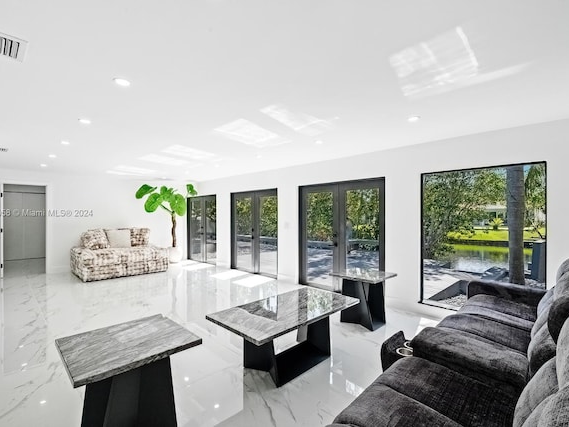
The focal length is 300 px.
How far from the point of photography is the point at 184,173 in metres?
6.90

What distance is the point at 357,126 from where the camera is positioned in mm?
3339

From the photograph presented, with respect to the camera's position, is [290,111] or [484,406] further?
[290,111]

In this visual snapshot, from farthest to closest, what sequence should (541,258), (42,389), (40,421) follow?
(541,258)
(42,389)
(40,421)

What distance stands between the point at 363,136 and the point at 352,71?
1710 mm

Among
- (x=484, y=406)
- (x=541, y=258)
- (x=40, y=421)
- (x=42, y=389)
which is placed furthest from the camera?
(x=541, y=258)

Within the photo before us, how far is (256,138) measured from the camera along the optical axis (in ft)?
12.5

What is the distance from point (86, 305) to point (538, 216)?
6.19 meters

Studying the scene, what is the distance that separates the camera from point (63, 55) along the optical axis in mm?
1931

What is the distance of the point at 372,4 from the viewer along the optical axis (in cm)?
146

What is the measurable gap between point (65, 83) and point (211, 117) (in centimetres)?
120

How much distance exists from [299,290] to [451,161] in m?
2.61

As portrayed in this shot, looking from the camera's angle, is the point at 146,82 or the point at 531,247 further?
the point at 531,247

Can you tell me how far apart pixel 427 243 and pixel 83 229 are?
7.82 meters

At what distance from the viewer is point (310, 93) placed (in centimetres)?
247

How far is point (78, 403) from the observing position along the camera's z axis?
2222mm

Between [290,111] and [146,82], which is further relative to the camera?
[290,111]

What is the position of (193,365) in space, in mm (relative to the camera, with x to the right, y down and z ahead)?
(-830, 1388, 2733)

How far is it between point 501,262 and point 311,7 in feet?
12.3

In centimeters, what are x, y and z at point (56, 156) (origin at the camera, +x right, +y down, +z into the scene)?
(-385, -96, 507)

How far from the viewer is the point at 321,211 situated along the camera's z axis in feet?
18.1

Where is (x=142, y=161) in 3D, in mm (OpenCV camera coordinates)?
(-2572, -944, 5432)

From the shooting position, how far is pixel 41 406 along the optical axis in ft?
7.14
